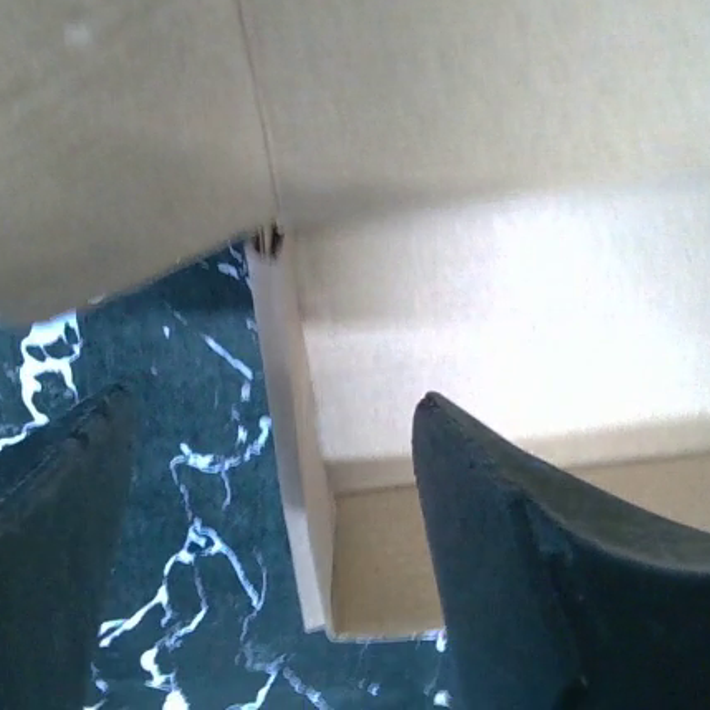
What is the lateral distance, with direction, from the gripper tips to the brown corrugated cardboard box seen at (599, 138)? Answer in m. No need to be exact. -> right 0.08 m
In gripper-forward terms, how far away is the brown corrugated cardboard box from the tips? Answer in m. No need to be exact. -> 0.06 m
